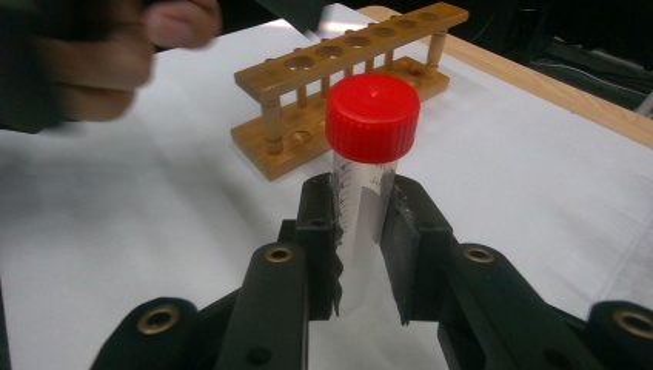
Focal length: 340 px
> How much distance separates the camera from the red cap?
Roughly 59 millimeters.
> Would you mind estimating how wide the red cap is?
Roughly 16 millimeters.
